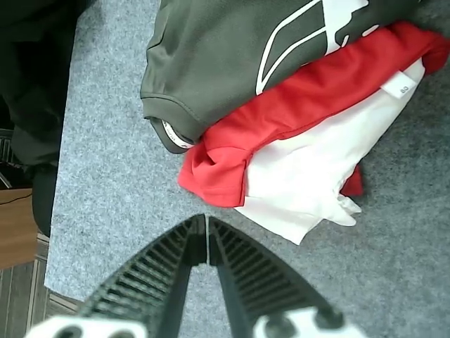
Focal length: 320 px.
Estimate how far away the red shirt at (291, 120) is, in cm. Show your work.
True size ≈ 22.2 cm
Endpoints: (190, 191), (423, 29)
Size in the image = sqrt((423 - 190)^2 + (191 - 29)^2) = 284 px
Distance from the camera = focal length * true size / size in the image = 320 * 22.2 / 284 = 25.0 cm
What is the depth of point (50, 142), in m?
0.777
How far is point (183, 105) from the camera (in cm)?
25.0
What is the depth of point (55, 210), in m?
0.401
